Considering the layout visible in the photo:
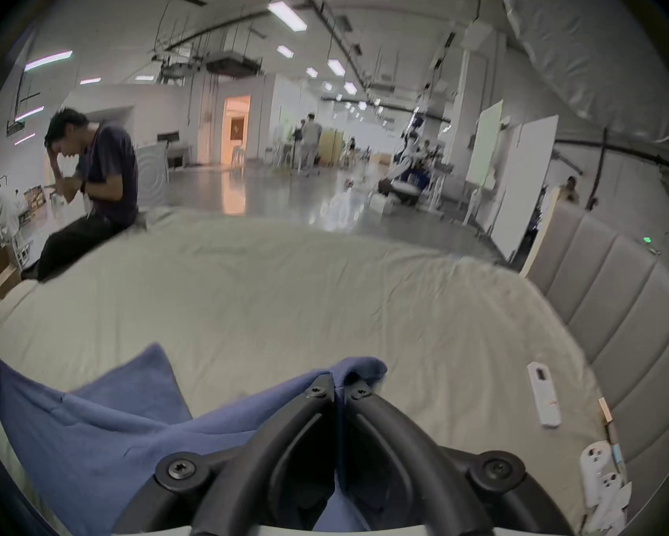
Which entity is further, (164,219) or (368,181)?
(368,181)

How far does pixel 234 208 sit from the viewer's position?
8.582 feet

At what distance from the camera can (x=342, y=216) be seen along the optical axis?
263.4 cm

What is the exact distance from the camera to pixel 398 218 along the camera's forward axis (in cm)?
289.7

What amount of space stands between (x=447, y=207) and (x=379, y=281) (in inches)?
171.06

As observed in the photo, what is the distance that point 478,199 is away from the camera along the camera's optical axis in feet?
10.974

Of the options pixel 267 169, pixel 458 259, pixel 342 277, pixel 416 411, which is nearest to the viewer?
pixel 416 411

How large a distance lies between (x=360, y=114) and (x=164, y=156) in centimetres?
541.6

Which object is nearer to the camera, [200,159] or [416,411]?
[416,411]

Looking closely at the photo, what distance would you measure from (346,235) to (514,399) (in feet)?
2.191

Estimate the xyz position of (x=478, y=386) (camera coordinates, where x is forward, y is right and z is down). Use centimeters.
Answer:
(29.0, 24.2, 19.6)

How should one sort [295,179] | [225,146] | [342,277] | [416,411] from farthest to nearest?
[225,146] → [295,179] → [342,277] → [416,411]

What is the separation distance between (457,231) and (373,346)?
3135 mm

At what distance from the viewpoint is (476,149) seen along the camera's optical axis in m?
3.162

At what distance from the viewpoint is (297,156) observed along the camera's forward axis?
207.55 inches

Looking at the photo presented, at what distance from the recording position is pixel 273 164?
19.900ft

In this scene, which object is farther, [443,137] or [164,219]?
[443,137]

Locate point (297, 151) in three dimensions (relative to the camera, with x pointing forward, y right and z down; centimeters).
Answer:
(525.5, -96.7, -300.1)

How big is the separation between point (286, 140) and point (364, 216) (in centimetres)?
478.7

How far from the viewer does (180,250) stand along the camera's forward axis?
55.7 centimetres

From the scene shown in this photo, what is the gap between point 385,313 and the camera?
1.435 feet

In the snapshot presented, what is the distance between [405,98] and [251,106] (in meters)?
4.575

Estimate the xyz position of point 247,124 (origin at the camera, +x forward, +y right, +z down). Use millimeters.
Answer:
(5702, -2682, -4433)
